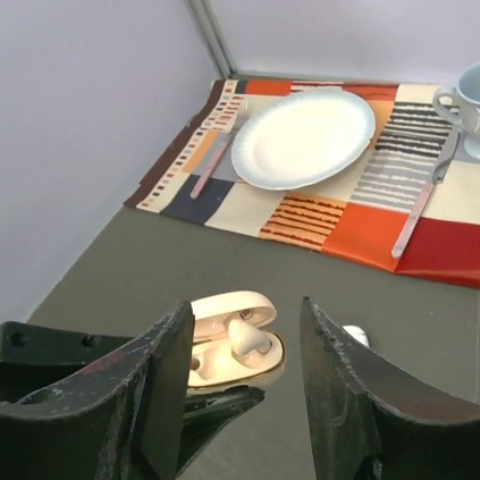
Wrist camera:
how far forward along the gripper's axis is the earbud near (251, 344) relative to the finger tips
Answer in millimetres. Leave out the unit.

20

